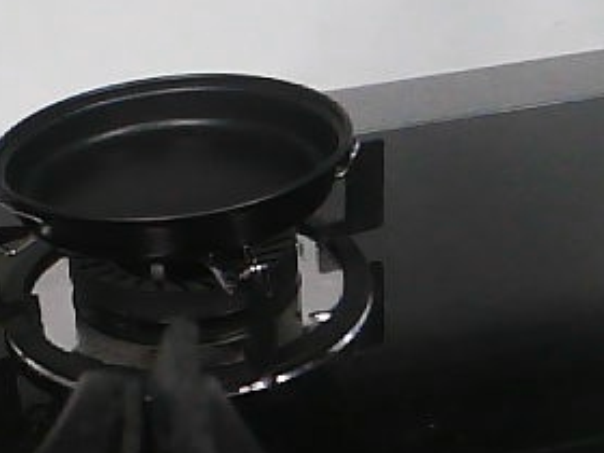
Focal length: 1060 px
Does the black pan @ 173,154 or the surface at 484,83 sit farther from the camera? The surface at 484,83
Please tell me the depth of the surface at 83,18 as seen from the camera. I need it in metres. 0.714m
What's the camera depth reading for the surface at 121,177 in metres? 0.516m
Work out how far the surface at 354,221 is from the camera's viewpoint. I need it in metres. 0.549m
How far away does the surface at 281,275 sit from the point where this was shot in metres? 0.484m
Nearer to camera: the surface at 57,126, or the surface at 408,31? The surface at 57,126
